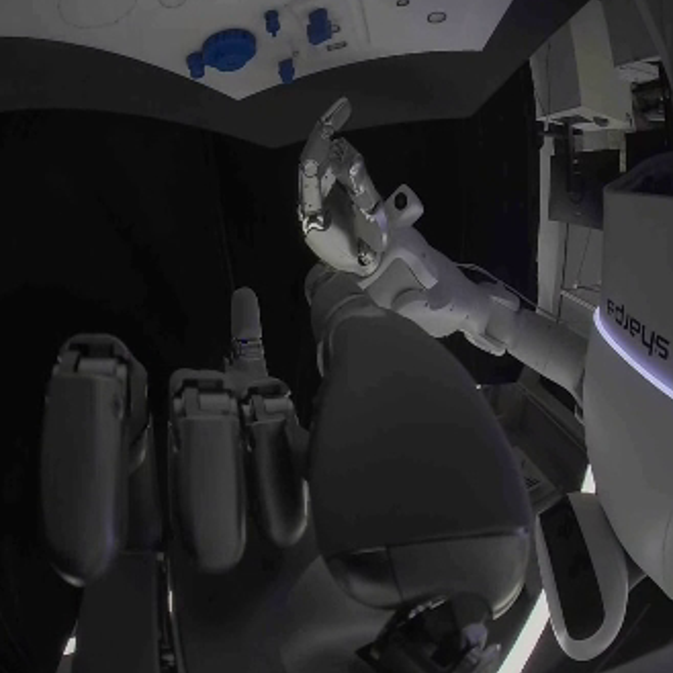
- Is point (467,91) farther from the camera than point (446,181), or is it the other way around?
- Point (446,181) is the more distant one.
- Where along the depth axis is point (316,52), counting from the camera?
- 11.5 inches.
- In this picture, how far from the camera is point (489,146)?
- Somewhere near 45.3 inches.
- Compare the depth of point (512,418) and point (248,113). Which is farther?
- Point (512,418) sits farther back.
- If you stretched a string from point (467,91) straight to point (446,181), how long would it be?
- Somewhere around 32.7 inches.
